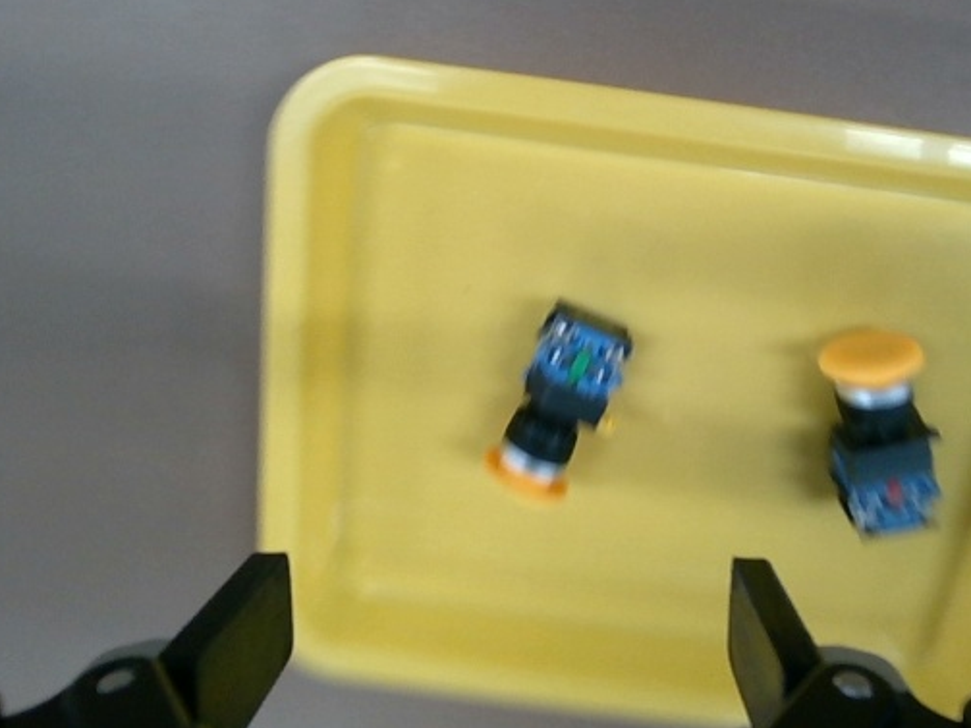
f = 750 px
Can I get the width of the yellow button seen at (873,358)?
Answer:
38 mm
Depth reading at the yellow tray?
Answer:
301 mm
